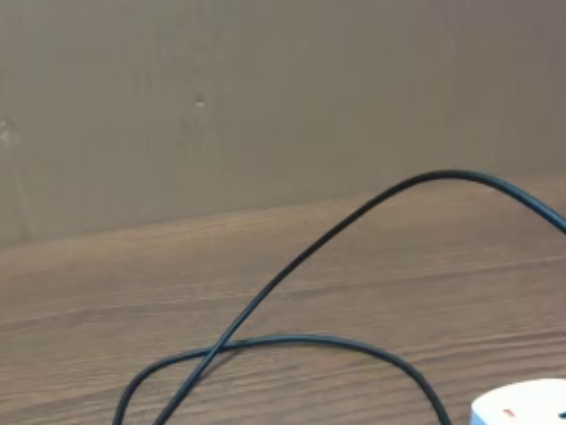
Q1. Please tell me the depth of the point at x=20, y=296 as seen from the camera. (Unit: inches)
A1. Depth: 20.0 inches.

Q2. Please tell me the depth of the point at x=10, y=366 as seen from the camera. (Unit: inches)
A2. Depth: 16.4 inches.

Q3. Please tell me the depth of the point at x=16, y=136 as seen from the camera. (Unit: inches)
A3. Depth: 22.7 inches.

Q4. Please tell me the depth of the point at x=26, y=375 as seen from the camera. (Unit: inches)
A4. Depth: 16.0 inches.

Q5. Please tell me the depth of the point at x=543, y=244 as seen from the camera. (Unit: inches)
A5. Depth: 20.7 inches.

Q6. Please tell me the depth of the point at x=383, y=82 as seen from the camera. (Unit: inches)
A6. Depth: 24.3 inches.

